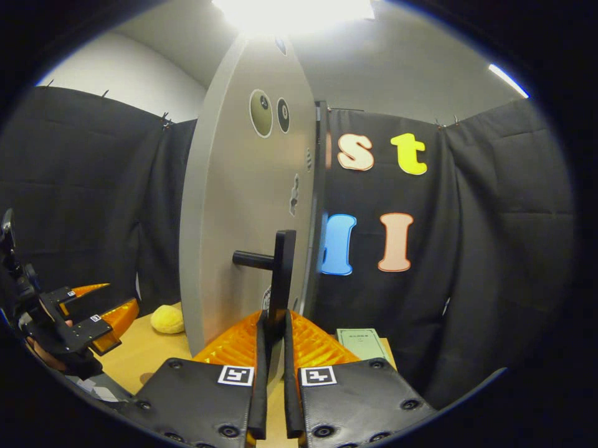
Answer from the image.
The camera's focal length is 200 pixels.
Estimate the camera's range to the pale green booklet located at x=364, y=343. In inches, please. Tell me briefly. About 22.8 inches from the camera.
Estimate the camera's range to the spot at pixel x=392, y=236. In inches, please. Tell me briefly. About 32.3 inches from the camera.
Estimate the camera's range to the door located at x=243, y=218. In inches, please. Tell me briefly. About 4.5 inches from the camera.
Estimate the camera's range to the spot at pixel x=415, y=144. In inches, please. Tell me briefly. About 32.9 inches from the camera.
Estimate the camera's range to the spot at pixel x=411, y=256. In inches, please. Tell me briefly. About 31.5 inches from the camera.
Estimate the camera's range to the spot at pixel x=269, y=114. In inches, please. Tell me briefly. About 5.3 inches from the camera.
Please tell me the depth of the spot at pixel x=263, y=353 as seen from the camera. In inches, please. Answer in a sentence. It's about 3.0 inches away.
